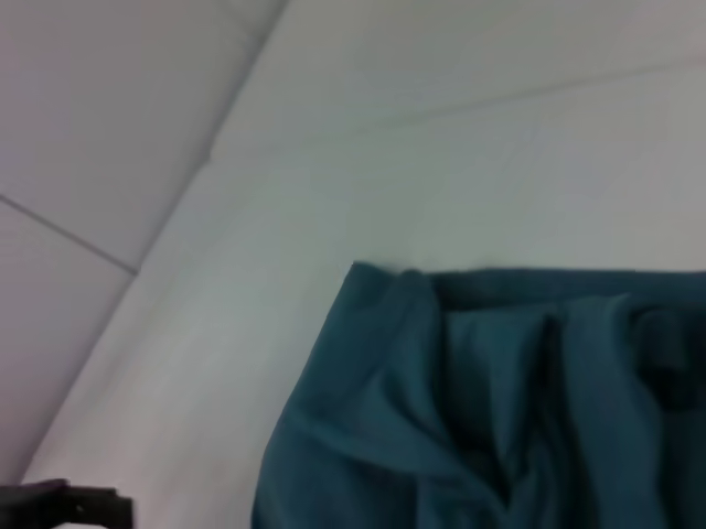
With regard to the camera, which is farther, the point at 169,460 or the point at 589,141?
the point at 169,460

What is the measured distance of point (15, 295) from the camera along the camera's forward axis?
856 mm

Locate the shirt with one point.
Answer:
(495, 407)

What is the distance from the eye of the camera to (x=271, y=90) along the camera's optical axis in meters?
0.928

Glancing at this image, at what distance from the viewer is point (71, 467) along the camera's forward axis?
2.471 feet

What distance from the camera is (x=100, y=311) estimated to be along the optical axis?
3.019 feet

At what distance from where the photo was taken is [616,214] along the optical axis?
0.392 metres

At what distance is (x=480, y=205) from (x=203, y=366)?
32.6 cm

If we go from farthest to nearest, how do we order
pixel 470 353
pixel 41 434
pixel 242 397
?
pixel 41 434 → pixel 242 397 → pixel 470 353

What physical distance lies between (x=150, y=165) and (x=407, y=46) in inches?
17.18

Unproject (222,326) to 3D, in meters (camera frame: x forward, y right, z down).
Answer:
(0.669, -0.137, 0.059)

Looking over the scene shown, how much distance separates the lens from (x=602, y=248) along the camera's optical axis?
1.266 feet

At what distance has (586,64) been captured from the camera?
48.1 centimetres

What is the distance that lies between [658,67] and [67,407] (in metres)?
0.775

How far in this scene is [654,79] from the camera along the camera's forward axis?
42.8 cm

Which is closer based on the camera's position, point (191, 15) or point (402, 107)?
point (402, 107)

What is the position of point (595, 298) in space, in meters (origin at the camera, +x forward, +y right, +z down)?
(0.361, 0.127, 0.016)

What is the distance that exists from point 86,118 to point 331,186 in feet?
1.396
